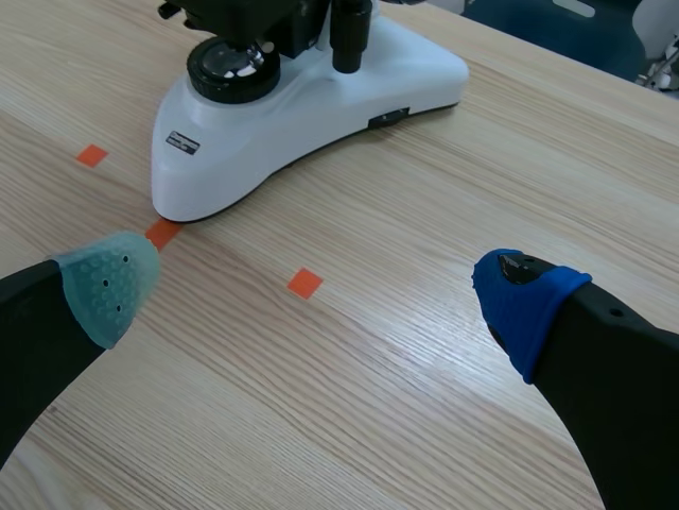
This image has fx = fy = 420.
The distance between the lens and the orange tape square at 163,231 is 315 mm.
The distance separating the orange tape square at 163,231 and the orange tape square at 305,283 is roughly 116 mm.
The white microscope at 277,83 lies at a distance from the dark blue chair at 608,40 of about 1046 mm.
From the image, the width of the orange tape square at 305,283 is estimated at 19 mm.
